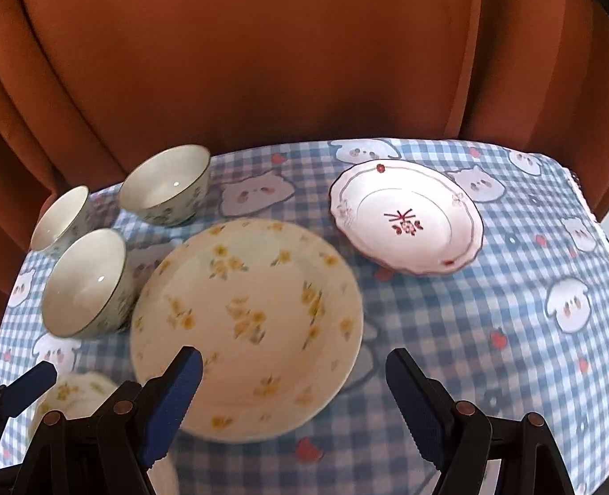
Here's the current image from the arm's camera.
[request] Compared with the surface at x=185, y=357, is the large yellow-flowered plate near x=250, y=321 farther from the camera?
[A] Yes [B] No
[reply] A
[request] Which is at less depth: the surface at x=324, y=225 or the table near x=517, y=352?
[A] the surface at x=324, y=225 [B] the table near x=517, y=352
[reply] B
[request] The surface at x=185, y=357 from the large yellow-flowered plate near x=250, y=321, distance?
[A] 14.7 centimetres [B] 7.2 centimetres
[reply] A
[request] What's the front-to-back distance from the surface at x=271, y=470 to the surface at x=232, y=71, relative to the camera?
[A] 14.9 centimetres [B] 6.5 centimetres [C] 9.8 centimetres
[reply] A
[request] Given the surface at x=526, y=276 and the surface at x=113, y=116, return the one closer to the camera.
[A] the surface at x=526, y=276 [B] the surface at x=113, y=116
[reply] A
